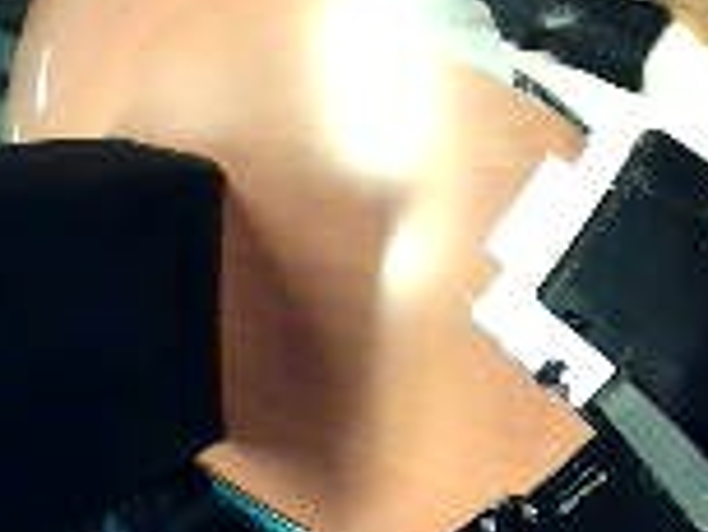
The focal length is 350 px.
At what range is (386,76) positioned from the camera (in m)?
0.162

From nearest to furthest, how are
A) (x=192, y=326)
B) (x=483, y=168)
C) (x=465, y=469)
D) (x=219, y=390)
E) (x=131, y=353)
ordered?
(x=483, y=168), (x=465, y=469), (x=131, y=353), (x=192, y=326), (x=219, y=390)

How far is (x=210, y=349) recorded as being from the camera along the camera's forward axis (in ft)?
0.933

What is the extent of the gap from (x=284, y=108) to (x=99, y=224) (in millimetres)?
128

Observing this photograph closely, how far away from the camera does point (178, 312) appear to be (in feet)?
0.807

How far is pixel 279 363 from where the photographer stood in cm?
25.1

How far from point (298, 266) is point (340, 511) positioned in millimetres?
211

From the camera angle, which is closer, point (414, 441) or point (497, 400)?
point (497, 400)

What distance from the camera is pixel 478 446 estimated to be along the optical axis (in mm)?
169

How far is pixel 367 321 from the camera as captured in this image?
0.644 ft

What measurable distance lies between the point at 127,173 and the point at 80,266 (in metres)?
0.062

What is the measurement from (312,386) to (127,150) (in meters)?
0.234

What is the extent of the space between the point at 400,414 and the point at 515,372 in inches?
3.06

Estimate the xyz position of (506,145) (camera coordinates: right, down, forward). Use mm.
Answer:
(64, -53, 137)

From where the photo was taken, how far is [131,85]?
32.0 cm

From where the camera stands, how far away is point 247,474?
331 mm

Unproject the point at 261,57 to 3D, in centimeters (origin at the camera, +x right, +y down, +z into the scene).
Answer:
(-6.2, -13.6, 20.7)

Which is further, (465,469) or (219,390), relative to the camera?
(219,390)

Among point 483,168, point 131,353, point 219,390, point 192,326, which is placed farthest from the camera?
point 219,390

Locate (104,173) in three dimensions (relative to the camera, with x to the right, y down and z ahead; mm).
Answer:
(-151, -58, 184)

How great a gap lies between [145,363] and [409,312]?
197mm

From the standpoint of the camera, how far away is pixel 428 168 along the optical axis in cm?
15.9

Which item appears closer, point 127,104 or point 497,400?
point 497,400
